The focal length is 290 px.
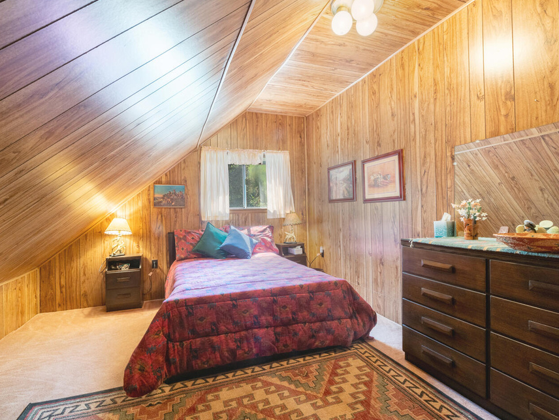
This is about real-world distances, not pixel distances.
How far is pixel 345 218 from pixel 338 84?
5.59ft

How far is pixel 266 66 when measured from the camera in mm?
2501

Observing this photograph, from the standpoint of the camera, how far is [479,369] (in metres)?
1.68

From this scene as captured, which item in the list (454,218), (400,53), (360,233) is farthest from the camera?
(360,233)

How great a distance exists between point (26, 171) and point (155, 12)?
85cm

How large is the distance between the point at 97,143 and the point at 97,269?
3050 mm

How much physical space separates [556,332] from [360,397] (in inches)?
40.9

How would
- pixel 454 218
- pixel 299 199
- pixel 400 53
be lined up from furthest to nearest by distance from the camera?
pixel 299 199 > pixel 400 53 > pixel 454 218

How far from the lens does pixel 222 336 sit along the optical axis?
2.07m

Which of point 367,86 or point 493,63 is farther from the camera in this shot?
point 367,86

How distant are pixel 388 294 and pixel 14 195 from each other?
313cm

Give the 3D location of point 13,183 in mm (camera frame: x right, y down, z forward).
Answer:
(-1076, -106, 1127)

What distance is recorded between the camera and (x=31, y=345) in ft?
8.14

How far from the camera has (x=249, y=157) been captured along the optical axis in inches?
179

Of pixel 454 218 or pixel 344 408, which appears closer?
pixel 344 408

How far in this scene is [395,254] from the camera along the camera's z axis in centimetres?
302

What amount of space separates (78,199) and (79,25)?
184 centimetres

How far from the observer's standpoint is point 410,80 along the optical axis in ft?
9.31

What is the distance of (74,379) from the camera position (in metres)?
1.97

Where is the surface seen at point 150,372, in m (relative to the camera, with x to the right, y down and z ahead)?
(-0.84, 1.06, 1.83)

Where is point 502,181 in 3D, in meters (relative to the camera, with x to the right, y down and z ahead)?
(1.56, -0.20, 2.09)

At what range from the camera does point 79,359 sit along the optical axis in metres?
2.25
